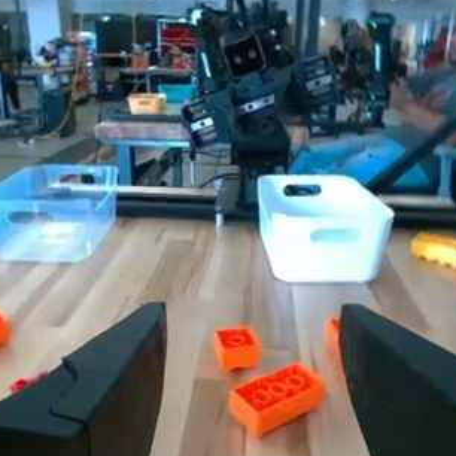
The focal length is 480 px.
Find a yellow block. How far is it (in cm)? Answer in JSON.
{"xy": [434, 248], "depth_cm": 63.2}
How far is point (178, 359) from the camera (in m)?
0.42
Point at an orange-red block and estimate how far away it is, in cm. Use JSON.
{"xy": [271, 398], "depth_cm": 34.8}
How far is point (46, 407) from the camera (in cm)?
6.1
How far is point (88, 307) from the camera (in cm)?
50.6
